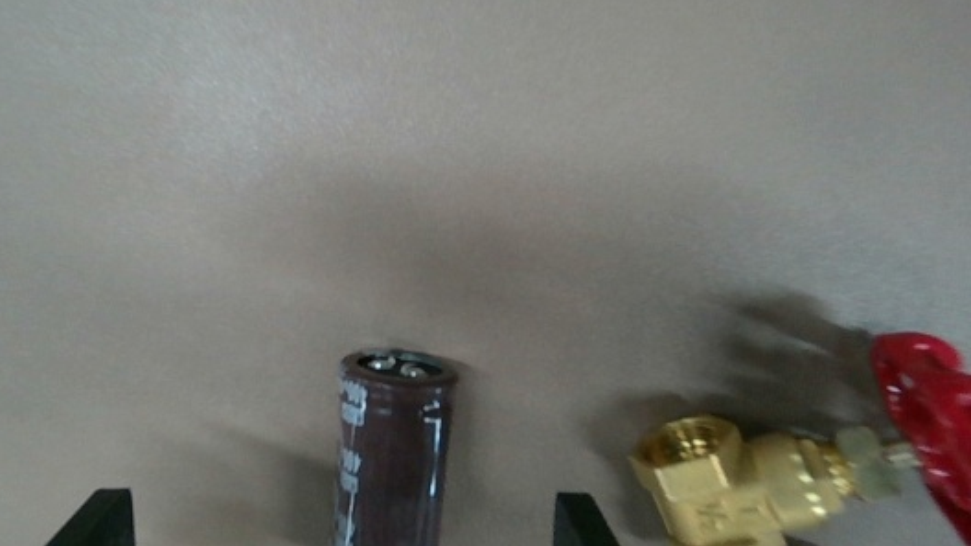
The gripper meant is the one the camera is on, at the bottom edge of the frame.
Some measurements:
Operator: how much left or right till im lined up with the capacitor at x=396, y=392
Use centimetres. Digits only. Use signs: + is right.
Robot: 1.2
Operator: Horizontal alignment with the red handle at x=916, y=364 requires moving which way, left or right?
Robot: right
